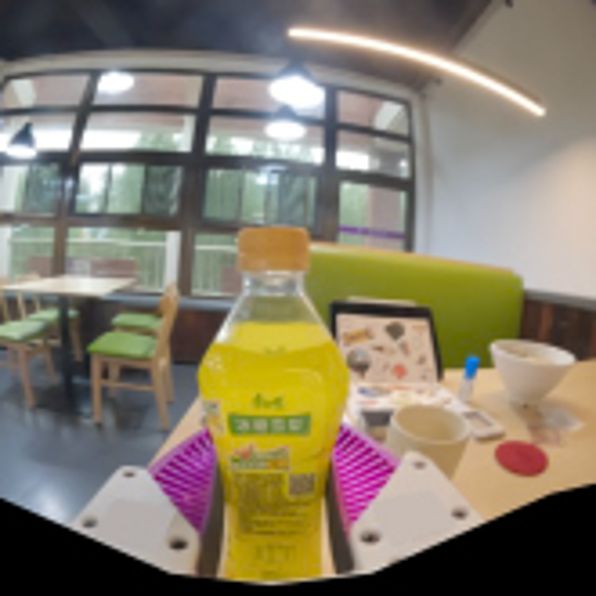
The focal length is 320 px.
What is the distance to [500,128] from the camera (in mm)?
1649

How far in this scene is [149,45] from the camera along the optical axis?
7.125 feet

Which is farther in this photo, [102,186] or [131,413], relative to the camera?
[102,186]

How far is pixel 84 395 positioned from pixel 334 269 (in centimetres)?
190.8

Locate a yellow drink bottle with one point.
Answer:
[272, 402]

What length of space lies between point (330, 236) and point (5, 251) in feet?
11.80

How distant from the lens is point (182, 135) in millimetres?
2753

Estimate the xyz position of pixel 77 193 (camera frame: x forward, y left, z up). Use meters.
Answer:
(2.511, 2.227, 1.085)

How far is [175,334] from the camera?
2626 millimetres

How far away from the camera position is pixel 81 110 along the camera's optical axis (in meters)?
2.27

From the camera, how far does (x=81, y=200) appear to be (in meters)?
2.54

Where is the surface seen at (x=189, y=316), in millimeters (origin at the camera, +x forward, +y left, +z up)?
(2633, 939, -157)

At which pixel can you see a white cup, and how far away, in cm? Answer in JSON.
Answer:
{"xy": [532, 373], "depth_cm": 41.6}

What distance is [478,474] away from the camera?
27.3cm

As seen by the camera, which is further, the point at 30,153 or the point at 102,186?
the point at 102,186

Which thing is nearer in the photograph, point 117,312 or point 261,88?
point 117,312

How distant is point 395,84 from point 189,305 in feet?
11.00

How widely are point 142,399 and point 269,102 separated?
306.5cm

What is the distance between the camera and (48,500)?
2.471ft
